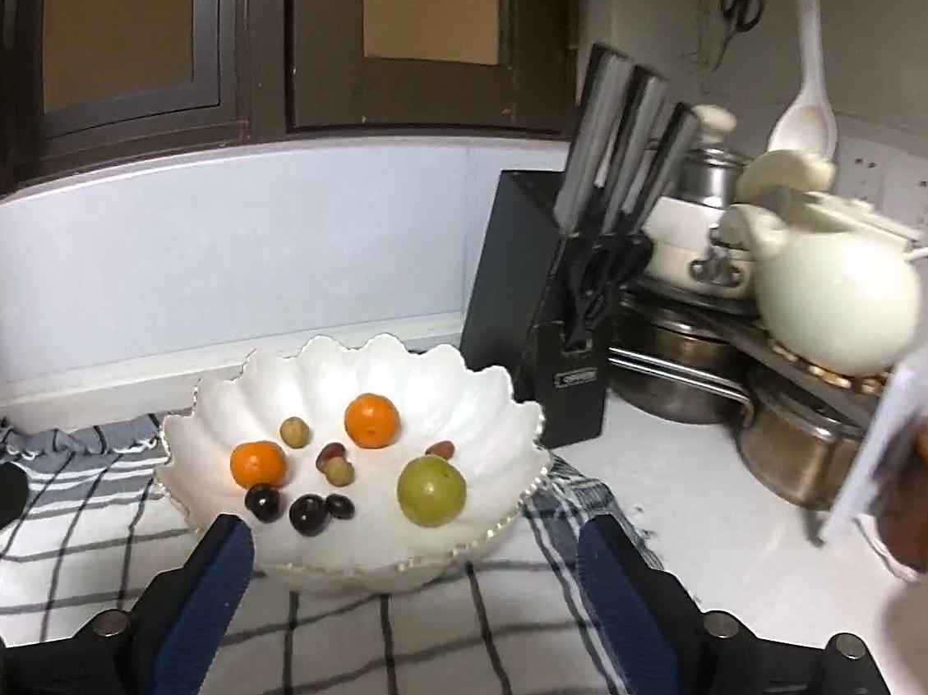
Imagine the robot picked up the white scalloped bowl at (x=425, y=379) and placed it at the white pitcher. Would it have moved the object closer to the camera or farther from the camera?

closer

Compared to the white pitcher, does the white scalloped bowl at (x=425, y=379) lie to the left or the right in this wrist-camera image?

left

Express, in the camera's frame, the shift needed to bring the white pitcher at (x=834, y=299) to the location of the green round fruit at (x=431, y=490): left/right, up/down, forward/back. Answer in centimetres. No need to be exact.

left 29, down 13 and forward 6

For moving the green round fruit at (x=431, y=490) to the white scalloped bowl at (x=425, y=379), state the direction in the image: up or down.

up

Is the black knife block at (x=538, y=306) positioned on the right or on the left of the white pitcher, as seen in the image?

left

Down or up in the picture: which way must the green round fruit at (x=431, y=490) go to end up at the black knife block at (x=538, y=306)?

up

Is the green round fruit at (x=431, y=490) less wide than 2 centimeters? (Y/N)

N.

